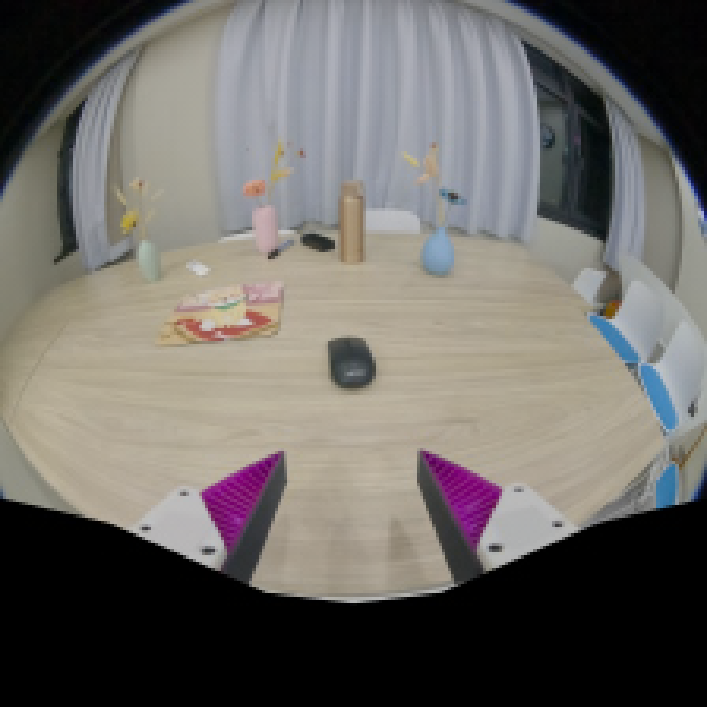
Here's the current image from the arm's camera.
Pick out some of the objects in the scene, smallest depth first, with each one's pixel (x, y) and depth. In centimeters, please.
black computer mouse: [351, 361], 35.6 cm
colorful picture book: [235, 310], 51.1 cm
brown bottle: [351, 203], 59.1 cm
light green vase: [149, 260], 59.8 cm
artificial flower: [254, 187], 60.3 cm
blue vase: [437, 254], 60.7 cm
pink vase: [266, 219], 68.0 cm
white chair: [377, 219], 124.0 cm

